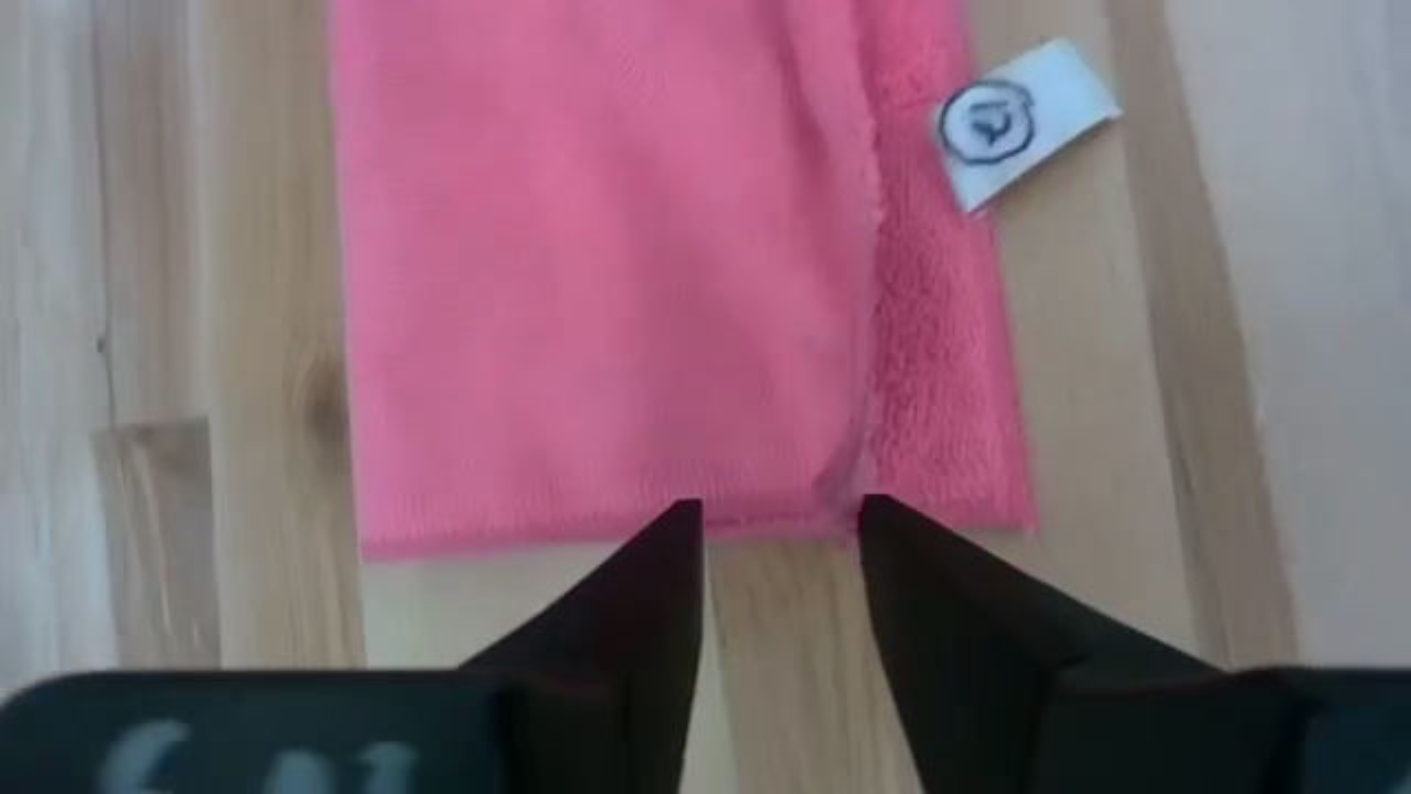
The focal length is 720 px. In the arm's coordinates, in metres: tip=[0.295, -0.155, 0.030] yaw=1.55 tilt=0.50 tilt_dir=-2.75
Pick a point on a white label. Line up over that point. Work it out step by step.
White label: pixel (1041, 100)
Spot straight below the gripper: (800, 517)
Error right in the image ≈ 0.047 m
Error up in the image ≈ 0.078 m
Image right, in the arm's axes = (cos(yaw), sin(yaw)) = (cos(1.55), sin(1.55)) = (0.021, 1.000)
Image up, in the arm's axes = (-sin(yaw), cos(yaw)) = (-1.000, 0.021)
Move = error right * image right + error up * image up = 0.047 * (0.021, 1.000) + 0.078 * (-1.000, 0.021) = (-0.077, 0.049) m
Goal = tip + move = (0.295, -0.155) + (-0.077, 0.049) = (0.218, -0.106) m
Length of the move = sqrt((-0.077)^2 + 0.049^2) = 0.091 m
Lined up before moving (within 0.02 m)? 0.091 >= 0.02, so no
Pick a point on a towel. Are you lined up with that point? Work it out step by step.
Towel: pixel (649, 230)
Spot straight below the gripper: (800, 517)
Error right in the image ≈ -0.030 m
Error up in the image ≈ 0.059 m
Image right, in the arm's axes = (cos(yaw), sin(yaw)) = (cos(1.55), sin(1.55)) = (0.021, 1.000)
Image up, in the arm's axes = (-sin(yaw), cos(yaw)) = (-1.000, 0.021)
Move = error right * image right + error up * image up = -0.030 * (0.021, 1.000) + 0.059 * (-1.000, 0.021) = (-0.060, -0.029) m
Goal = tip + move = (0.295, -0.155) + (-0.060, -0.029) = (0.235, -0.184) m
Length of the move = sqrt((-0.060)^2 + (-0.029)^2) = 0.067 m
Lined up (within 0.02 m)? 0.067 >= 0.02, so no
